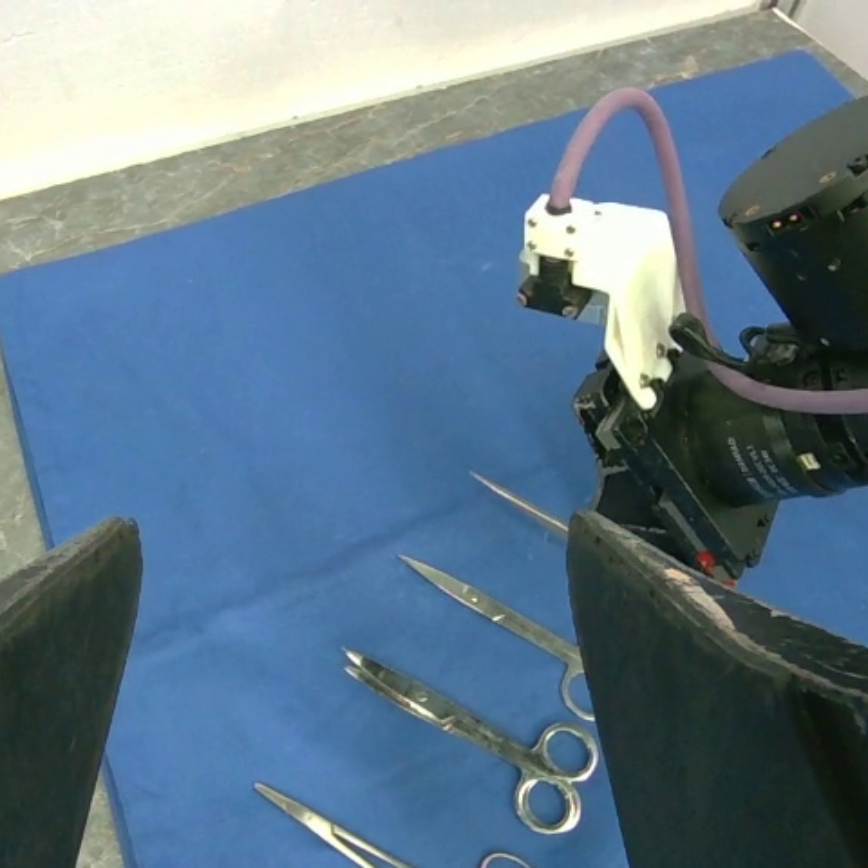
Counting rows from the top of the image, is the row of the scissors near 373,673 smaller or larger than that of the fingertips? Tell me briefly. The row number is larger for the scissors near 373,673.
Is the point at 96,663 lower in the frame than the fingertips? Yes.
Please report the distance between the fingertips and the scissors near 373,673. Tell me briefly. 28.0 centimeters, roughly.
